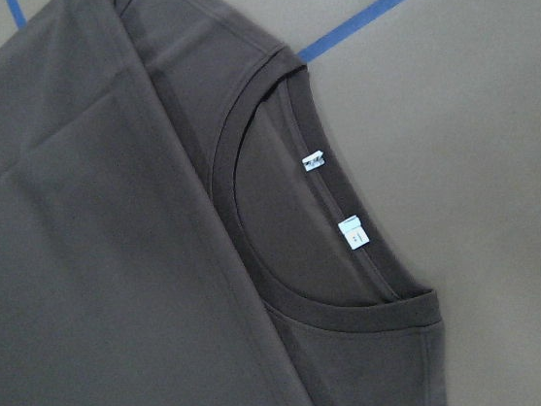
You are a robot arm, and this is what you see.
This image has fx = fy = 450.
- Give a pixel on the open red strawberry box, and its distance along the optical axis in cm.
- I don't see an open red strawberry box.
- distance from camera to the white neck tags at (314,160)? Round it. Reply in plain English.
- I'd estimate 30 centimeters.
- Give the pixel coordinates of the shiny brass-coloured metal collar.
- I can't answer that: there isn't a shiny brass-coloured metal collar in the photo.
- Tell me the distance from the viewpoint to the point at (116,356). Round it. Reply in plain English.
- It's 34 centimeters away.
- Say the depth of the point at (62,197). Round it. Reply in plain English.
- Depth: 36 centimeters.
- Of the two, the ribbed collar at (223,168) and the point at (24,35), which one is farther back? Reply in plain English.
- Farther: the point at (24,35)
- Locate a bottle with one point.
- The camera can't see the bottle from here.
